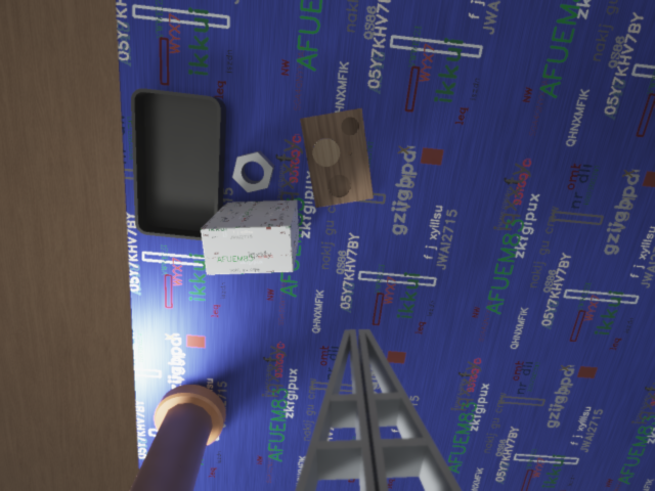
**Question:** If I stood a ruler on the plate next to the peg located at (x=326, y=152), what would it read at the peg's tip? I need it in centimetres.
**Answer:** About 1.6 cm.

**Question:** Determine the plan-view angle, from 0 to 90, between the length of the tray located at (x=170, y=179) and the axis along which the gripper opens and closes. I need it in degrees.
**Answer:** About 82°.

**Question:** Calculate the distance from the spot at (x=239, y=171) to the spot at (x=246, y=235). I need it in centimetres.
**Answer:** About 10.3 cm.

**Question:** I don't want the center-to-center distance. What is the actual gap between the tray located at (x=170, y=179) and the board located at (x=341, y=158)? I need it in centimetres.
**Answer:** About 7.9 cm.

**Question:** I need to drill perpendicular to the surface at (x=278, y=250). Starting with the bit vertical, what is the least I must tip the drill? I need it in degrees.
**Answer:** About 0°.

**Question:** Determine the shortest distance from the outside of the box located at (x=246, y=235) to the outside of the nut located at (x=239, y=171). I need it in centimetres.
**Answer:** About 1.4 cm.

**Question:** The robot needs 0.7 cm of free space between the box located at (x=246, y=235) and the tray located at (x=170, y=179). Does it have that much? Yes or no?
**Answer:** No.

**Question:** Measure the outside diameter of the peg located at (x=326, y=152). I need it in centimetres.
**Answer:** About 2.8 cm.

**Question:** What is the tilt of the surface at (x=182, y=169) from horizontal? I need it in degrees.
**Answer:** About 0°.

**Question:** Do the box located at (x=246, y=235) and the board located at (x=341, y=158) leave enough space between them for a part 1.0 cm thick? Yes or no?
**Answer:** Yes.

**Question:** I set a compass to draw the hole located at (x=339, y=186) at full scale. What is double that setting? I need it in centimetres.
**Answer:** About 2.5 cm.

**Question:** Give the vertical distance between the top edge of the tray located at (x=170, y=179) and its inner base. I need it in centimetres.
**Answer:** About 2.3 cm.

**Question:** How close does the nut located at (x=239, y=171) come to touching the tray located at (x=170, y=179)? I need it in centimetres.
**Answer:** About 1.3 cm.

